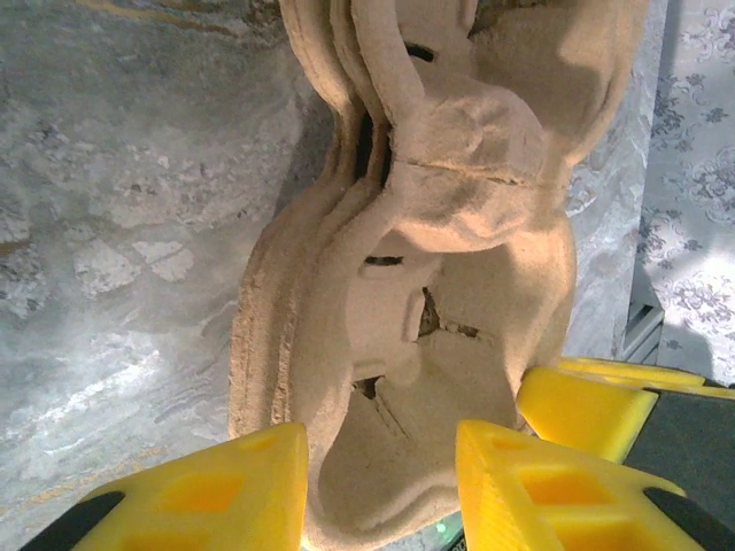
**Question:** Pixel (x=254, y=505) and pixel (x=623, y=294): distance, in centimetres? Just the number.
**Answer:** 38.2

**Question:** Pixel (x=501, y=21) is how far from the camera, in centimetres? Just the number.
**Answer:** 13.4

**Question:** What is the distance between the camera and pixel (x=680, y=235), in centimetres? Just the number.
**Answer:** 41.8

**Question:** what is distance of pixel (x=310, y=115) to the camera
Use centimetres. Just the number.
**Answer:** 14.7

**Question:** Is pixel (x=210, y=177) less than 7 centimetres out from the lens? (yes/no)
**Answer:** no

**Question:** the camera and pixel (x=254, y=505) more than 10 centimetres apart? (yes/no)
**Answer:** no

